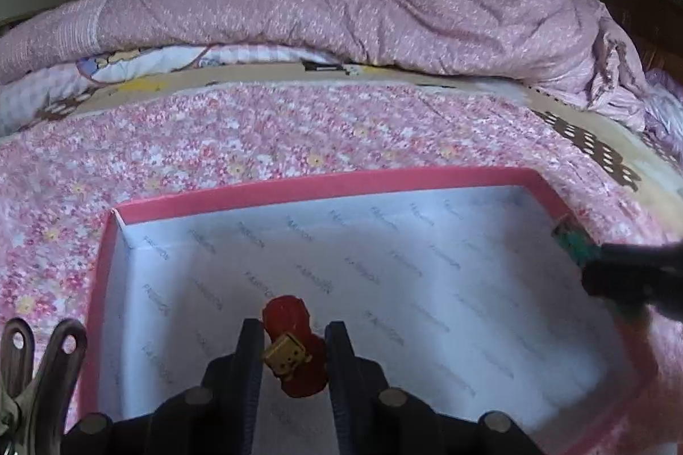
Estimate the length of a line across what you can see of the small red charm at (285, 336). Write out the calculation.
Real size ≈ 3.8 cm
Opposite edges: (268, 302), (316, 393)
Apparent size = sqrt((316 - 268)^2 + (393 - 302)^2) = 103 px
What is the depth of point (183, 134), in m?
0.31
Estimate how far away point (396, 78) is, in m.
0.56
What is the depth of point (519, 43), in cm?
46.7
